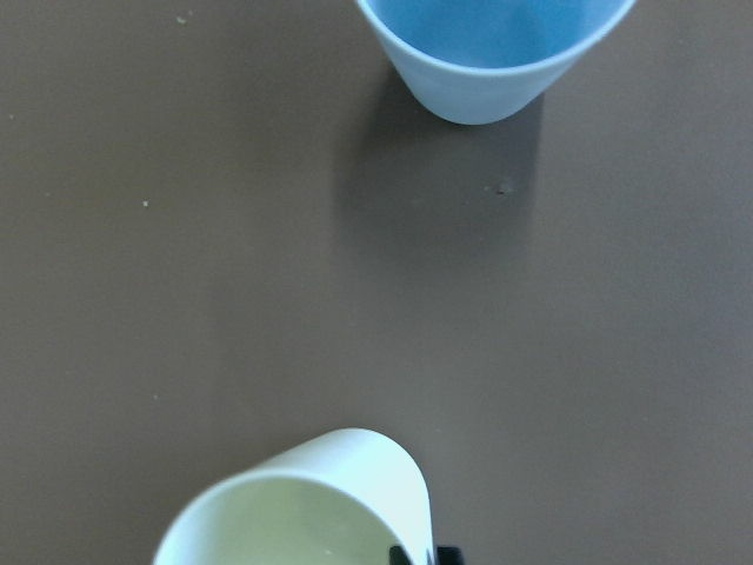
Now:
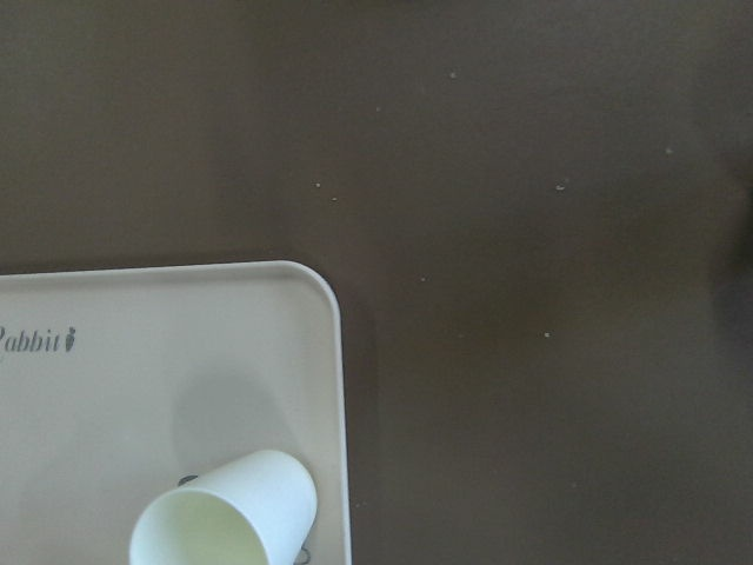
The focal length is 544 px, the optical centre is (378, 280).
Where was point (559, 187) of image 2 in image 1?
[181, 20]
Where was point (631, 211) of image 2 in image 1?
[260, 62]
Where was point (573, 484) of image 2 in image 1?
[154, 396]
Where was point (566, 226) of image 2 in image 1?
[186, 71]
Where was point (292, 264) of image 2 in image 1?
out of view
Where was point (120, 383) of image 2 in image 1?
out of view
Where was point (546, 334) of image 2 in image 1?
[145, 203]
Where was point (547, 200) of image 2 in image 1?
[169, 36]
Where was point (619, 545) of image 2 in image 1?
[196, 477]
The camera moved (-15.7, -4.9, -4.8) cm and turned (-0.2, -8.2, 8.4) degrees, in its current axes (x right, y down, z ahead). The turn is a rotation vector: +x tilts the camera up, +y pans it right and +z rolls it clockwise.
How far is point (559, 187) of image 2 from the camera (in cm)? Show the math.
Same point in image 1: (181, 20)
Lens distortion: small
Without the rotation = (181, 20) rotated by (0.2, 8.2, -8.4) degrees = (231, 54)
Parallax in x = 231 − 559 = -328 px
Pixels from centre = 231 − 378 = -147 px
Depth = (focal length × move right − pixels from centre × move ahead) ÷ parallax = (544 × (-15.7) − (-147) × (-4.8)) ÷ (-328) = (-8540.8 − 705.6) ÷ (-328) = -9246.4 ÷ (-328) = 28.2 cm
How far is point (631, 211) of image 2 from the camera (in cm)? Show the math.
Same point in image 1: (260, 62)
Lens distortion: small
Without the rotation = (260, 62) rotated by (0.2, 8.2, -8.4) degrees = (309, 79)
Parallax in x = 309 − 631 = -322 px
Pixels from centre = 309 − 378 = -69 px
Depth = (focal length × move right − pixels from centre × move ahead) ÷ parallax = (544 × (-15.7) − (-69) × (-4.8)) ÷ (-322) = (-8540.8 − 331.2) ÷ (-322) = -8872 ÷ (-322) = 27.6 cm
